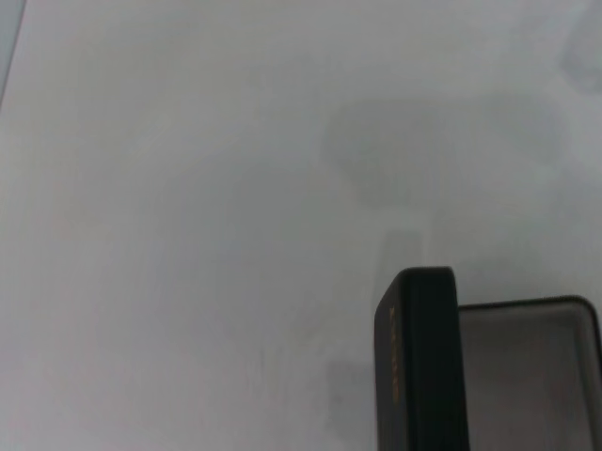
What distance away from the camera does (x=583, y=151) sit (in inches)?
14.76

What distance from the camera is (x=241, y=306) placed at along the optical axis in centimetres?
39.5

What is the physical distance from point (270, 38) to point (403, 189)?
0.487 ft

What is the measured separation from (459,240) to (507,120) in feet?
0.29

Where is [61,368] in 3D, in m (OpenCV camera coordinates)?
(-0.164, 0.099, 0.407)

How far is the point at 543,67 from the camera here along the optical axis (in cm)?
38.8

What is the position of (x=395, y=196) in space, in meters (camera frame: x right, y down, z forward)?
(0.068, -0.021, 0.388)

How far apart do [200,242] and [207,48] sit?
5.88 inches

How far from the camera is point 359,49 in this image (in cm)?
41.2

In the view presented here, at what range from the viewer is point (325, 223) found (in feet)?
1.28

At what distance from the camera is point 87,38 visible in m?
0.48

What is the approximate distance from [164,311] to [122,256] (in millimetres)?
50

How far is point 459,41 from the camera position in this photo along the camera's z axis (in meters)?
0.40

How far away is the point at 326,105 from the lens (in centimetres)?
40.7
